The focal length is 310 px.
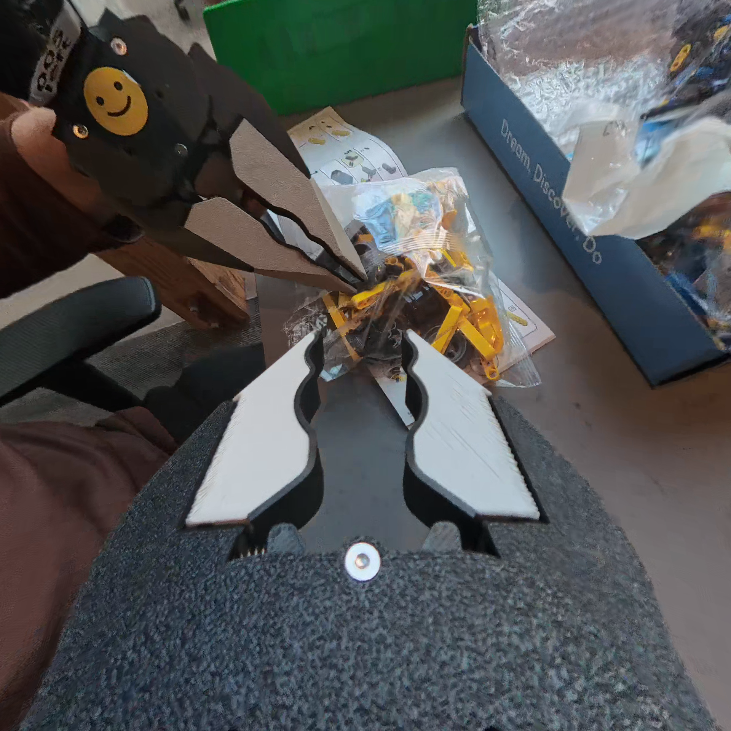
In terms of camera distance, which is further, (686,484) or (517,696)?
(686,484)

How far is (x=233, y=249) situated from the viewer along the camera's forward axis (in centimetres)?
17.3

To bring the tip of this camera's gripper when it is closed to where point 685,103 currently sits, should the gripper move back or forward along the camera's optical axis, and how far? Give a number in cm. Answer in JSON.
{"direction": "forward", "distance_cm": 8.4}

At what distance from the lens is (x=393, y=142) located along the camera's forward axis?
0.323 meters

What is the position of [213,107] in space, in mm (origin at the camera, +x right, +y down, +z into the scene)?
(-75, -127, 151)

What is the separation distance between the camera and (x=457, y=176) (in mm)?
232

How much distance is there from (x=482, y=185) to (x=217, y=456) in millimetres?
312

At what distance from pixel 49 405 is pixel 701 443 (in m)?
1.704

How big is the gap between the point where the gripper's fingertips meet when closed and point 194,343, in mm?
1158

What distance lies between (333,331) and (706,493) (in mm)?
245

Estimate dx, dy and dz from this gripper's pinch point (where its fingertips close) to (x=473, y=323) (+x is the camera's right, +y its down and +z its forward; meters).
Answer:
(0.074, -0.015, 0.057)

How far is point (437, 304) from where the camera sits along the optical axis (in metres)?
0.211

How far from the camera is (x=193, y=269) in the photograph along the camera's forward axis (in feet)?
2.862

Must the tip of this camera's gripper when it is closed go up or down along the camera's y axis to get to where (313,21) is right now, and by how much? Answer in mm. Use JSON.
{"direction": "up", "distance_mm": 312}

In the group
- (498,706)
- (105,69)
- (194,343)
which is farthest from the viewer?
(194,343)

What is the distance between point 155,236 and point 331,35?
0.298 meters

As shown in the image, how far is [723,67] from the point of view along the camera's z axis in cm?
22.2

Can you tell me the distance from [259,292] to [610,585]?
0.954 ft

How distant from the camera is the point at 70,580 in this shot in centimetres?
20.3

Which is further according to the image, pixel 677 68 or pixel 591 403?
pixel 677 68

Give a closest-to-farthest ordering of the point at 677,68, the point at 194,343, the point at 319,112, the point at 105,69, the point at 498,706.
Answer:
the point at 498,706 < the point at 105,69 < the point at 677,68 < the point at 319,112 < the point at 194,343

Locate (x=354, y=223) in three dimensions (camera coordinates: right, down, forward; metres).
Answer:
(-0.008, -0.104, 0.224)

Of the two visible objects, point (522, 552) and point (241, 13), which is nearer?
point (522, 552)

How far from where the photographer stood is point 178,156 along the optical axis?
0.152m

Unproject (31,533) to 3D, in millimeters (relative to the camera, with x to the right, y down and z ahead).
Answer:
(-221, 111, 203)

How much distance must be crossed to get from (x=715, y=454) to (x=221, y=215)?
12.37 inches

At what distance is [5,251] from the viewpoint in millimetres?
238
